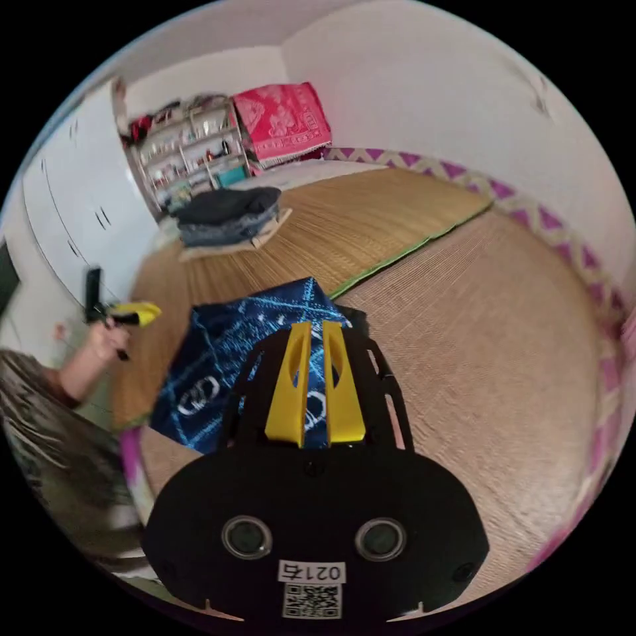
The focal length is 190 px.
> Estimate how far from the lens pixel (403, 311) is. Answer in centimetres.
43.8 centimeters.
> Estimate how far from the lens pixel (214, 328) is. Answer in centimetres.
38.5 centimeters.
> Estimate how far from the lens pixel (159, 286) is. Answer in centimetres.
67.4 centimeters.
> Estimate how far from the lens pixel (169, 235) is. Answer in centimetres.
108.2 centimeters.
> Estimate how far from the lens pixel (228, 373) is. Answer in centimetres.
33.3 centimeters.
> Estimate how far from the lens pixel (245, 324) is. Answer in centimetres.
37.3 centimeters.
